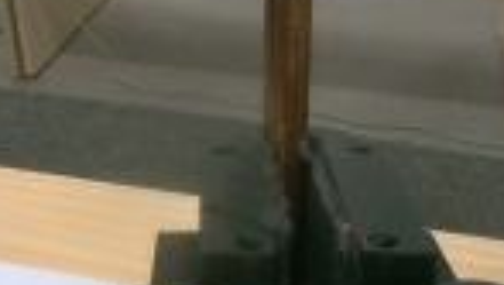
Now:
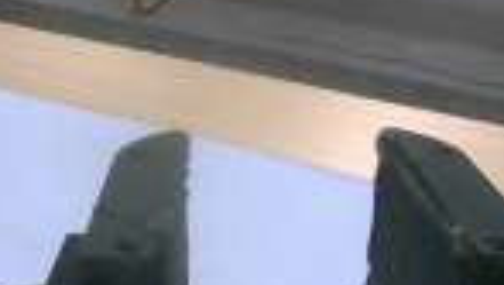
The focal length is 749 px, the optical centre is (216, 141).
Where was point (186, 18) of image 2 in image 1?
[72, 82]
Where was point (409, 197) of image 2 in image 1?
on the gripper
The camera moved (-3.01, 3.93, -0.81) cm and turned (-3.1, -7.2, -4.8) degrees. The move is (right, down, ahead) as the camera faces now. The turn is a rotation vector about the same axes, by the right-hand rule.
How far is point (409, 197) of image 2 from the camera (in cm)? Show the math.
In image 1: it moves with the camera, so can't triangulate
Depth by eye ≈ 8.5 cm
